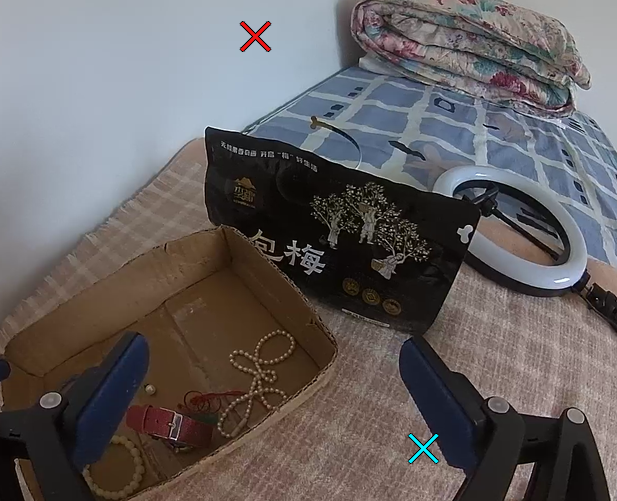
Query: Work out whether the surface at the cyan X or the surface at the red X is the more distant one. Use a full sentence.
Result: In terms of distance to the camera, between the surface at the cyan X and the surface at the red X the larger belongs to the surface at the red X.
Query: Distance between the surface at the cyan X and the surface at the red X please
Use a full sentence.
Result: From the surface at the cyan X to the surface at the red X it is 695 mm.
